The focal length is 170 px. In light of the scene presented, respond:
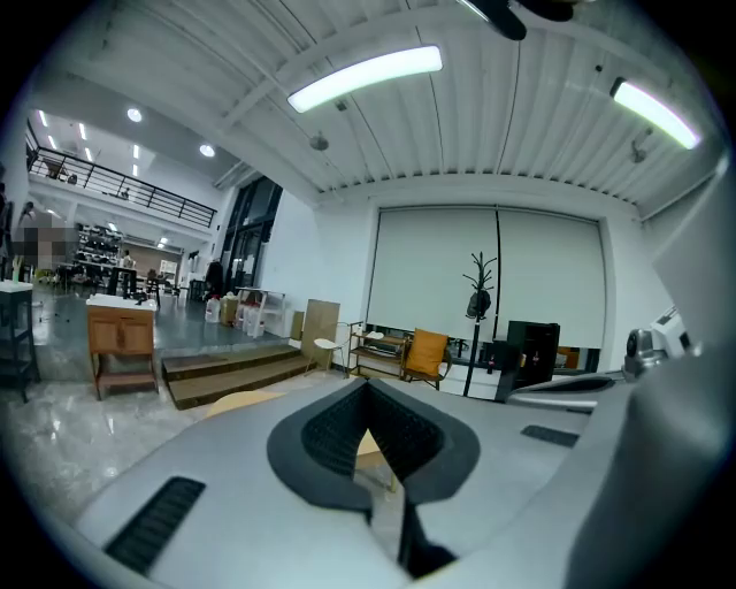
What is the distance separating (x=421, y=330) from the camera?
2.052 m

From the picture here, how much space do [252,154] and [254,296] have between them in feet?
7.471

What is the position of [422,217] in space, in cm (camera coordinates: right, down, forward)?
(83.2, -114.2, 243.4)

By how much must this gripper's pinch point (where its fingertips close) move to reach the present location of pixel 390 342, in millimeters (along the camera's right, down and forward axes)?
(249, 486, 1773)

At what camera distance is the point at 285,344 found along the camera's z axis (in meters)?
2.642

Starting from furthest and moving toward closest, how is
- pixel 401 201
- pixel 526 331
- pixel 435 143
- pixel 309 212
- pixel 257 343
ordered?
pixel 309 212, pixel 401 201, pixel 257 343, pixel 435 143, pixel 526 331

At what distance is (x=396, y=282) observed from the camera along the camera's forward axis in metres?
2.479

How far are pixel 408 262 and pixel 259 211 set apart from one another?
3.595 m

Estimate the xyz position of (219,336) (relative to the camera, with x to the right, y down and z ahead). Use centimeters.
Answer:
(-212.2, 61.4, 201.6)

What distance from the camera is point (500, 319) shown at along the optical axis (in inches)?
73.87

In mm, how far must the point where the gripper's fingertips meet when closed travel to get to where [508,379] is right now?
2158

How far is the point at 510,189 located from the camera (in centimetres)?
167.5

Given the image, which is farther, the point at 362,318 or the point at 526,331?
the point at 362,318

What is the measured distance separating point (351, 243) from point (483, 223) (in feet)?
6.430

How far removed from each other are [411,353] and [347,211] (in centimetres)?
237.4

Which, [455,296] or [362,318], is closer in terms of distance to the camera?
[455,296]

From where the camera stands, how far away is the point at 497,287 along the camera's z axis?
193.7 centimetres

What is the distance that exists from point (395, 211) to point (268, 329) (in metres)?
2.989

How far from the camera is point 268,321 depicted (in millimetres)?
2864

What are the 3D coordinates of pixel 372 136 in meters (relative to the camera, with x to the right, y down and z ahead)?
(0.054, -1.807, 1.592)

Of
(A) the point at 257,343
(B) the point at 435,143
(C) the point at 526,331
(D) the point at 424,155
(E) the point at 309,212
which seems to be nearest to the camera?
(C) the point at 526,331

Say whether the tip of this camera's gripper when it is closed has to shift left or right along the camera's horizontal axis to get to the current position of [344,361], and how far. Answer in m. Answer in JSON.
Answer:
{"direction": "left", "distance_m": 0.339}

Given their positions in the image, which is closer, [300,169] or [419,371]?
[419,371]

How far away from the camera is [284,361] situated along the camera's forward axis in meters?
2.185

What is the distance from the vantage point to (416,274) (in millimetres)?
2373

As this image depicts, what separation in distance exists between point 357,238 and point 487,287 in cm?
196.0

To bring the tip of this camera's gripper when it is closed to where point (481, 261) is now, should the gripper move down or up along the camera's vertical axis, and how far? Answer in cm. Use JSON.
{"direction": "up", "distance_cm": 40.9}
